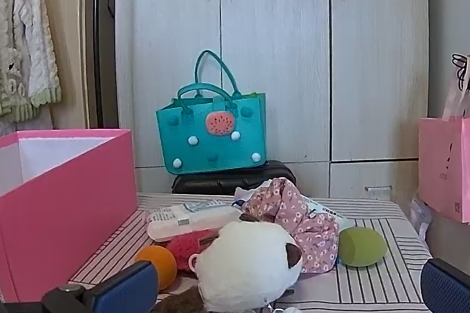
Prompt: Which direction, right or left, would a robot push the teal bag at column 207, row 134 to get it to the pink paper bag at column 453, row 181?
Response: Right.

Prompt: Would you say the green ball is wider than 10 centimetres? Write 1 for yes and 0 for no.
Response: 0

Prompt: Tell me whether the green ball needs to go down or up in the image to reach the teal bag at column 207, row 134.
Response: Up.

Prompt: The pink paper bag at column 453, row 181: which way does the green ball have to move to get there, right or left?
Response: Right.

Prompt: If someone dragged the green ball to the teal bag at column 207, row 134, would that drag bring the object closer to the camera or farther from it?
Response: Farther.

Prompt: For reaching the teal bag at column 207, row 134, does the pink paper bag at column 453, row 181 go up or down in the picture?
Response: Up.

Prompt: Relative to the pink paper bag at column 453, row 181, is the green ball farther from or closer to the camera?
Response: Closer.

